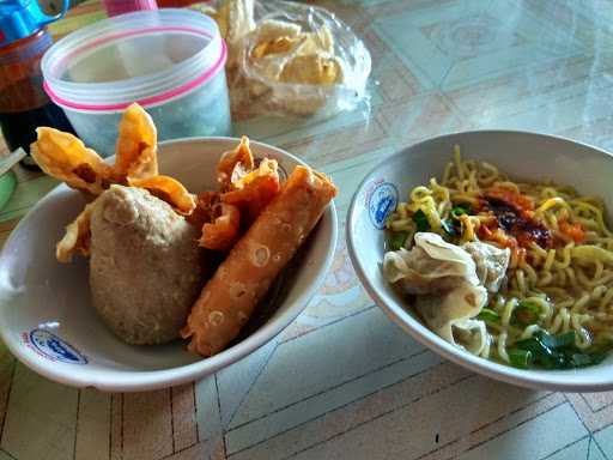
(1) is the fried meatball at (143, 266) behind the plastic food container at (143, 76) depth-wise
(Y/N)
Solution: N.
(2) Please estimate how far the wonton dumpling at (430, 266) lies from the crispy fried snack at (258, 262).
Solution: About 3.5 inches.
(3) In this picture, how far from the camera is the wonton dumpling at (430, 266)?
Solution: About 13.5 inches.
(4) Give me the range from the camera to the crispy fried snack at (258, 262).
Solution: About 12.7 inches.
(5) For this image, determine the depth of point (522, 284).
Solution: About 14.3 inches.
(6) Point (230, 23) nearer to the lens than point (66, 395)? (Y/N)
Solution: N.
